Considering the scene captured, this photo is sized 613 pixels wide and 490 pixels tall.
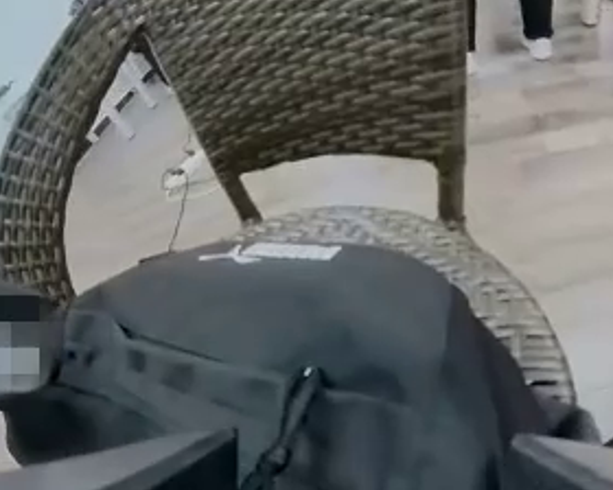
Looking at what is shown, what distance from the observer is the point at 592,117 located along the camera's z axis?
29.64 inches

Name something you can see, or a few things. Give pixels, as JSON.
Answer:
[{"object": "bag", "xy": [322, 348]}]

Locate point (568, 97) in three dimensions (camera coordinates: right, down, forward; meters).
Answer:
(0.841, -0.521, 0.843)

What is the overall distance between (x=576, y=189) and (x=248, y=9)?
0.820 meters

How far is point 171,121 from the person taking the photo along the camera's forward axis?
7.046 feet

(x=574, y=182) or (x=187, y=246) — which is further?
(x=187, y=246)

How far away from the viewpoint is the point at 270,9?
23.4 cm

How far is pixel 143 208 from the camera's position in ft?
4.915

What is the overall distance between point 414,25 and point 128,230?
4.975ft

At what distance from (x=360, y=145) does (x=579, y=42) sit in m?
1.557

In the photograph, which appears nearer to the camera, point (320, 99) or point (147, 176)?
point (320, 99)

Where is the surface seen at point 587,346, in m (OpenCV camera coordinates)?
(0.524, 0.187, 0.462)

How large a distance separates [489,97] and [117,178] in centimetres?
201.6

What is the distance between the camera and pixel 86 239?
1629mm

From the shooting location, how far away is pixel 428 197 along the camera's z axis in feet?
2.736

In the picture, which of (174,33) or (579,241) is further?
(579,241)

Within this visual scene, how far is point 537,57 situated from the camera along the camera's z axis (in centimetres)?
103.2

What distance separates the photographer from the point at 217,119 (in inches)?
12.00
